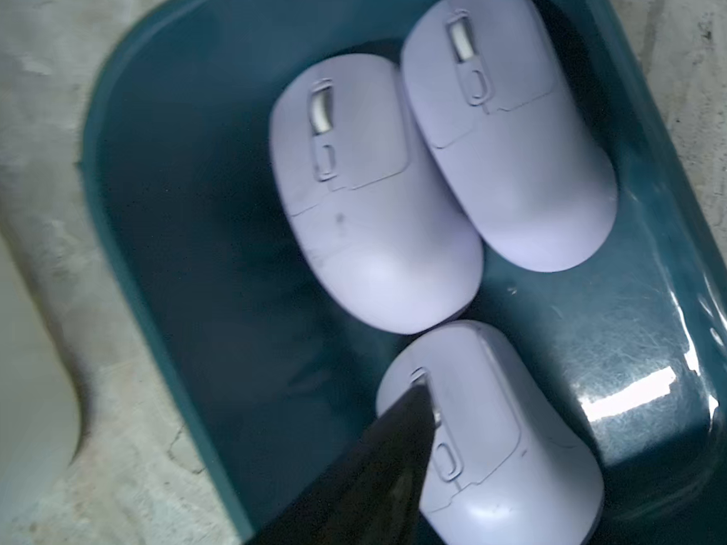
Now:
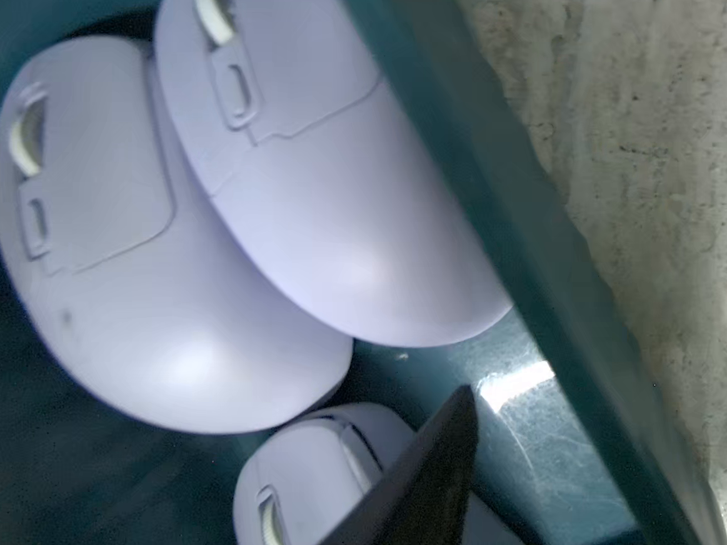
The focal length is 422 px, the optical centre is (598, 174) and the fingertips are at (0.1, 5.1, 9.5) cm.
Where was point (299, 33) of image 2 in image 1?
[515, 57]
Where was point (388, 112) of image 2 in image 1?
[562, 102]
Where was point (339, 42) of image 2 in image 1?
[536, 61]
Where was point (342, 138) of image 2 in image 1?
[532, 116]
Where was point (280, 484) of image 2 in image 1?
[432, 365]
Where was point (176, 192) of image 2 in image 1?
[411, 148]
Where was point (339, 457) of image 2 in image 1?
[477, 347]
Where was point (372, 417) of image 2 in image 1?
[491, 330]
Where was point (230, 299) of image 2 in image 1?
[425, 225]
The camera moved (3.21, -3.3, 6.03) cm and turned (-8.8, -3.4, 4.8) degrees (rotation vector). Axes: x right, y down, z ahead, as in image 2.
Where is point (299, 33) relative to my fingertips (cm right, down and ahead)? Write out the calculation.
Match in image 1: (515, 57)
Lens distortion: small
Without the rotation = (515, 57) rotated by (8.8, 3.4, -4.8) degrees = (524, -8)
Shift in x = 524 − 299 = 225 px
Pixels from centre = 524 − 598 = -74 px
Depth = (focal length × move right − pixels from centre × move ahead) ÷ shift = (422 × 3.21 − (-74) × 6.03) ÷ 225 = (1354.62 − (-446.22)) ÷ 225 = 1800.84 ÷ 225 = 8.0 cm
Right of the camera ≈ -5.7 cm
Down from the camera ≈ -2.5 cm
From the fingertips = (right, down, depth) − fingertips = (-5.7, -2.5, 8.0) − (0.1, 5.1, 9.5) = (-5.8, -7.6, -1.5) cm
Between the fingers? no
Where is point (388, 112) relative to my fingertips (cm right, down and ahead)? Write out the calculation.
Match in image 1: (562, 102)
Lens distortion: small
Without the rotation = (562, 102) rotated by (8.8, 3.4, -4.8) degrees = (577, 36)
Shift in x = 577 − 388 = 189 px
Pixels from centre = 577 − 598 = -21 px
Depth = (focal length × move right − pixels from centre × move ahead) ÷ shift = (422 × 3.21 − (-21) × 6.03) ÷ 189 = (1354.62 − (-126.63)) ÷ 189 = 1481.25 ÷ 189 = 7.8 cm
Right of the camera = (x − centre x) × depth ÷ focal length = (388 − 598) × 7.8 ÷ 422 = -3.9 cm
Down from the camera = (y − centre y) × depth ÷ focal length = (112 − 174) × 7.8 ÷ 422 = -1.1 cm
From the fingertips = (right, down, depth) − fingertips = (-3.9, -1.1, 7.8) − (0.1, 5.1, 9.5) = (-4.0, -6.2, -1.7) cm
Between the fingers? no
